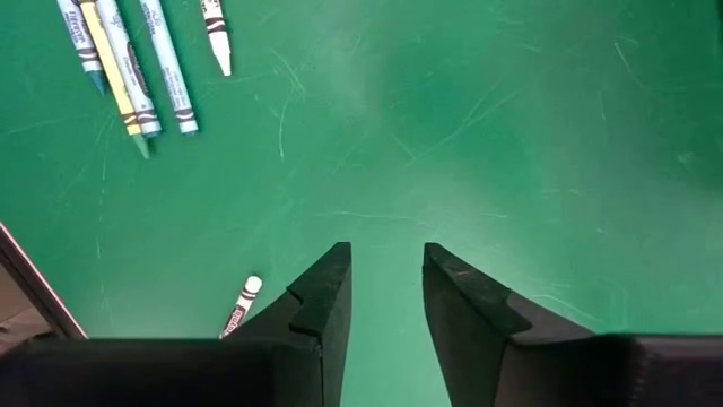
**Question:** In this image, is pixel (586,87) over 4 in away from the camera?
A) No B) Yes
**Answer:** B) Yes

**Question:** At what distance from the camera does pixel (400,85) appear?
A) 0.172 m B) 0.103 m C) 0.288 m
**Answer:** A) 0.172 m

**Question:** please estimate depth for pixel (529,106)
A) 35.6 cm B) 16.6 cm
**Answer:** B) 16.6 cm

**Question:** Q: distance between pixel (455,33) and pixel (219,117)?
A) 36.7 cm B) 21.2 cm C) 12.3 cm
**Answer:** C) 12.3 cm

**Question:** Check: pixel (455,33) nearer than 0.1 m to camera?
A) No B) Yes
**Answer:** A) No

